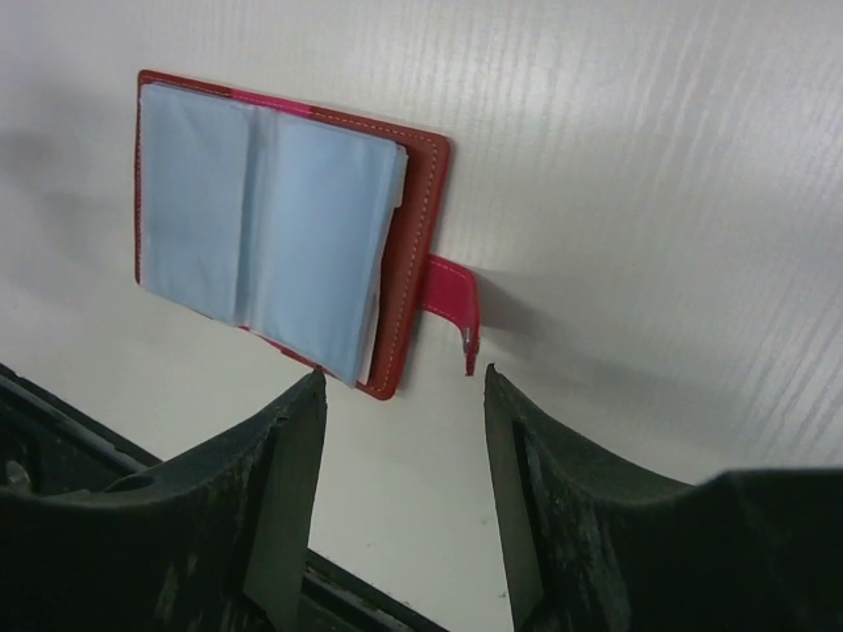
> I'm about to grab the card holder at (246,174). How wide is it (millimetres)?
99 millimeters
